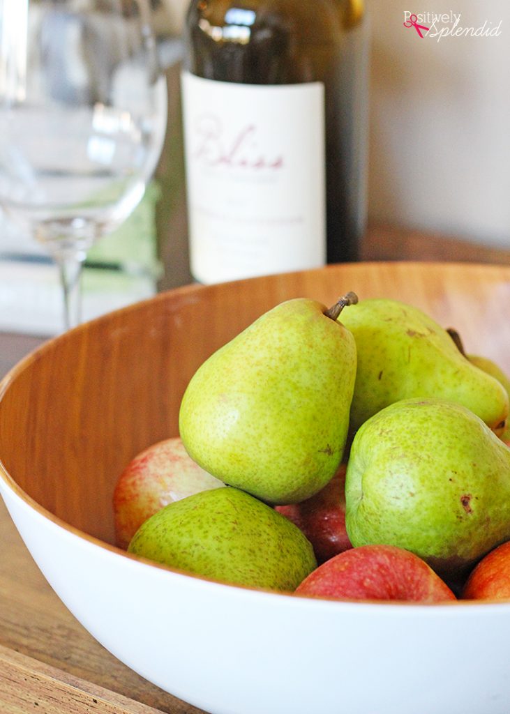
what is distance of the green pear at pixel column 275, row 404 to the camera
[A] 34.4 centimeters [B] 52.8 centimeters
B
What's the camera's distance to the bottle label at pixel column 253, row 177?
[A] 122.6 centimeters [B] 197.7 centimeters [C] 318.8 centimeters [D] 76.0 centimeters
D
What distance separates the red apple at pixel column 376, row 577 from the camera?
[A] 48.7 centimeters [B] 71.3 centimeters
A
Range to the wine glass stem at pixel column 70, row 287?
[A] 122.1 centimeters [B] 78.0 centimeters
B
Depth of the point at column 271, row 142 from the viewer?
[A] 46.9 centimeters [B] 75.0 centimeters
B
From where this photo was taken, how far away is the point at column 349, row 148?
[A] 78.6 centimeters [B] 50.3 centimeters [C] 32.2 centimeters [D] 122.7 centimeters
A
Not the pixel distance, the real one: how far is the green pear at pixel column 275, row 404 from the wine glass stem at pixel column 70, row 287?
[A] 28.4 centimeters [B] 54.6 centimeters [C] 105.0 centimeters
A
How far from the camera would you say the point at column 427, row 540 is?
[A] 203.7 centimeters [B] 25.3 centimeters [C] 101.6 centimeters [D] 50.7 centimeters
D
